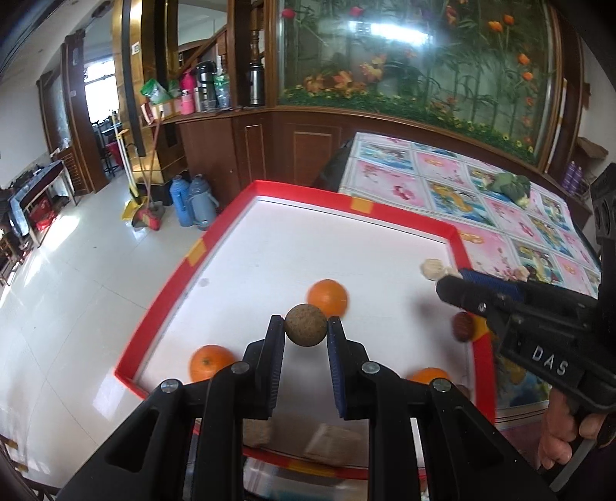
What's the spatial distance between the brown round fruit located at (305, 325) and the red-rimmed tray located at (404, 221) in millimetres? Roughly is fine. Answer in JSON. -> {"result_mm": 211}
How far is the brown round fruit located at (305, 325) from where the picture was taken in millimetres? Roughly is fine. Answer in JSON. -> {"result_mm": 114}
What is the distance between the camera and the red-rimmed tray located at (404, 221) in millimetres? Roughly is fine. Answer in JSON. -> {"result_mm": 269}
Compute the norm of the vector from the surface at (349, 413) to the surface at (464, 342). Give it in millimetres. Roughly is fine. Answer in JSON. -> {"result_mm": 168}
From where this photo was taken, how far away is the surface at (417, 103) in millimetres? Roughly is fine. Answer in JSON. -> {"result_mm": 1027}
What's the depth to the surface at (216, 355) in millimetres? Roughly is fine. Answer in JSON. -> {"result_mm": 126}
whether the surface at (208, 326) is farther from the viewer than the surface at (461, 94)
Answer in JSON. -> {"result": false}
